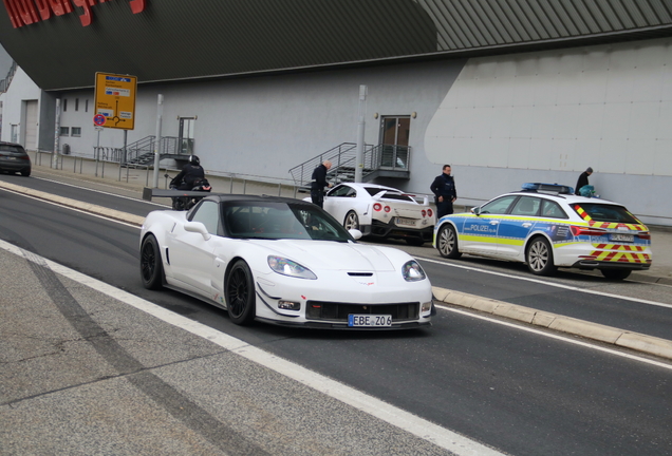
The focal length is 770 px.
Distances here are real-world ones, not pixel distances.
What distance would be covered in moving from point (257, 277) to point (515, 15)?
20502 mm

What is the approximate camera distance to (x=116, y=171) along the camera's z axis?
43406mm

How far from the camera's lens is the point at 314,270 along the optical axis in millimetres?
6992

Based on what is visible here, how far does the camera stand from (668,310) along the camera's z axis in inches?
411

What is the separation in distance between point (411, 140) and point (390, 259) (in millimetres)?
24693

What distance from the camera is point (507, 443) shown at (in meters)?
4.50

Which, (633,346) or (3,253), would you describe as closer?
(633,346)

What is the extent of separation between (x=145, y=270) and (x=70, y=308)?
62.4 inches

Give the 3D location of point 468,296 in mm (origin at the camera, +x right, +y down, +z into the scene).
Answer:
(1623, 834, 9461)

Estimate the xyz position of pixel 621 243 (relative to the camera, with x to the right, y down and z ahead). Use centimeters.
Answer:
(495, 27, 1339)

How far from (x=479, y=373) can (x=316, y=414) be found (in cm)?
182

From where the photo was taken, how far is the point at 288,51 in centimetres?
3556

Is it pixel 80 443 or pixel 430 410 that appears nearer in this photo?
pixel 80 443

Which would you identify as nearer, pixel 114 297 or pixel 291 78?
pixel 114 297

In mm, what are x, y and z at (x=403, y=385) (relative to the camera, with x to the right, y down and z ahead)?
(486, 1144, 5602)

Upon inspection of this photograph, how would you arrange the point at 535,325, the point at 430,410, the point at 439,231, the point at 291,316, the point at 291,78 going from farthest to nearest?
the point at 291,78 → the point at 439,231 → the point at 535,325 → the point at 291,316 → the point at 430,410

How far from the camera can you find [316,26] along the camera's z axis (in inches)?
1282

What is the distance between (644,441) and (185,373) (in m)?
3.12

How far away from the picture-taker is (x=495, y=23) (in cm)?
2592

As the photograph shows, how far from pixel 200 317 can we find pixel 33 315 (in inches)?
62.1

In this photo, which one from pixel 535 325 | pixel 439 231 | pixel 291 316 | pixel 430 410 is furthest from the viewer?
pixel 439 231

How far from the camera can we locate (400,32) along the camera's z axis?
29.4 m

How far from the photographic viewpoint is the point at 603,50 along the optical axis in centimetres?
2472
